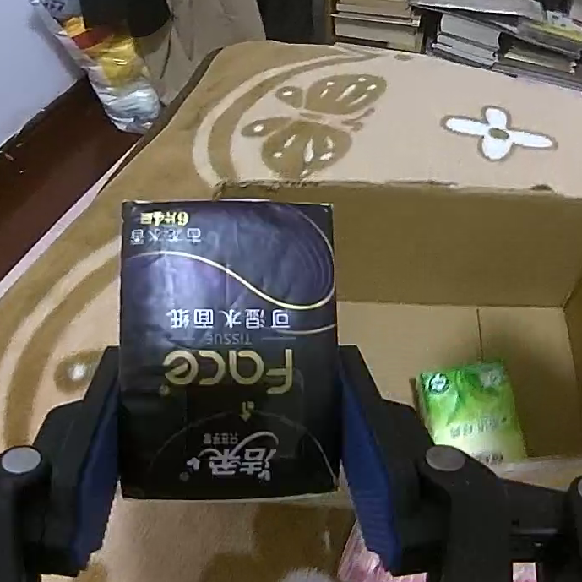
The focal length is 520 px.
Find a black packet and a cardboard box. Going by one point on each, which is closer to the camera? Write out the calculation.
Black packet: pixel (227, 362), depth ≈ 10.1 cm
Cardboard box: pixel (523, 279), depth ≈ 29.7 cm
Depths: 10.1 < 29.7
Closer: black packet
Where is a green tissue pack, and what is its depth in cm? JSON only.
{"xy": [466, 400], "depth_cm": 25.6}
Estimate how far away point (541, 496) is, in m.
0.07
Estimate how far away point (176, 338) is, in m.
0.10
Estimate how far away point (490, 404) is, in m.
0.25
